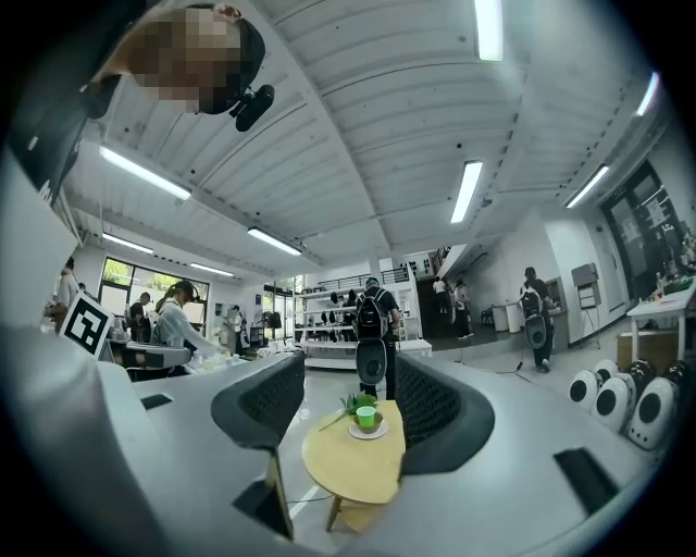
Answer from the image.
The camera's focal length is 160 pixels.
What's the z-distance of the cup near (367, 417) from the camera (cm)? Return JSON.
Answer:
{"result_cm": 50}
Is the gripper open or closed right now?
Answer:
It is open.
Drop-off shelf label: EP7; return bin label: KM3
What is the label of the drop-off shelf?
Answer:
EP7
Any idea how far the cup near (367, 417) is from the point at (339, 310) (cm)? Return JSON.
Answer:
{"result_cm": 297}
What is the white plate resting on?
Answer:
The white plate is on the small light-wood table.
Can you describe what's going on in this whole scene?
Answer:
This is a fisheye view of a bright white workshop-like room with long ceiling lights, shelves and several people, some wearing backpacks. A gripper with dark textured fingers is in the foreground, in front of a small wooden table holding a green cup and a plate. A person wearing a dark cap leans in at the upper left, with their face blurred out.
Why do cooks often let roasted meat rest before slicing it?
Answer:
Resting helps the meat hold on to its juices when it is cut.
